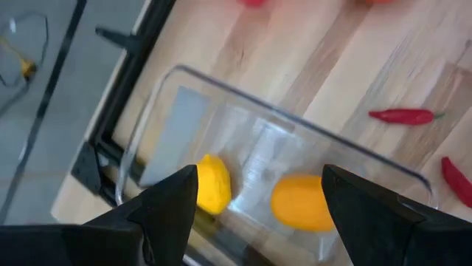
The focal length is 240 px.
Prompt: Alignment to the smooth round orange fruit at pixel (299, 205), two components please: lateral and vertical. A rough figure will do. Answer in a sentence.
Response: To center the smooth round orange fruit at pixel (299, 205) on the tool axis, the gripper moves 5 cm right and 9 cm down.

Prompt: Alignment to the knobbly yellow lemon at pixel (214, 196), two components please: lateral and vertical. A rough figure will do. Answer in a sentence.
Response: To center the knobbly yellow lemon at pixel (214, 196) on the tool axis, the gripper moves 4 cm left and 10 cm down.

Prompt: By how much should the gripper move forward to bring its tips level with the smooth round orange fruit at pixel (299, 205)? A rough figure will do. Answer in a sentence.
Response: Depth-wise, along the approach, the smooth round orange fruit at pixel (299, 205) lies in front of the fingers by 10 cm.

Prompt: What advance is still needed to bring the fingertips level with the knobbly yellow lemon at pixel (214, 196)? A rough figure will do. Answer in a sentence.
Response: Ignoring sideways offset, the knobbly yellow lemon at pixel (214, 196) is ahead of the fingertips along the tool axis by 13 cm.

